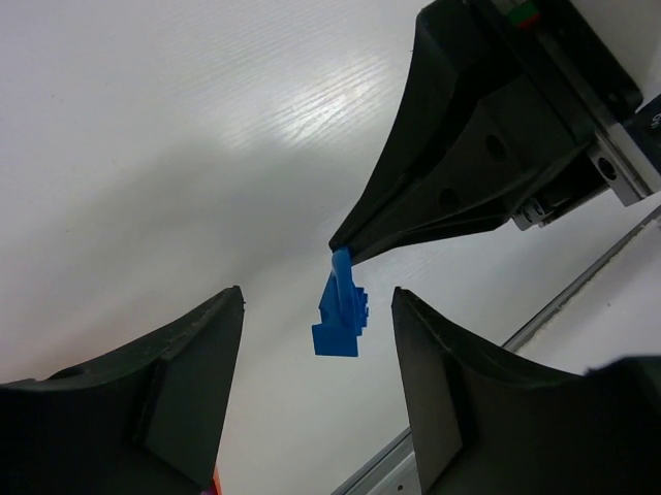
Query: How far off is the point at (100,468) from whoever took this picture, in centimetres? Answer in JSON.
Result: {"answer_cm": 6}
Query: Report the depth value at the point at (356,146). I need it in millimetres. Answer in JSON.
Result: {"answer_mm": 357}
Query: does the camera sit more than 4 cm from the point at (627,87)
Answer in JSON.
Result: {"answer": true}
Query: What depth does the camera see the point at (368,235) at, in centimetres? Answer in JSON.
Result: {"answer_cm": 17}
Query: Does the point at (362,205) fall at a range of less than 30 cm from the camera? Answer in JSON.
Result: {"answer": true}
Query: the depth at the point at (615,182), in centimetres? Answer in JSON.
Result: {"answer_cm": 10}
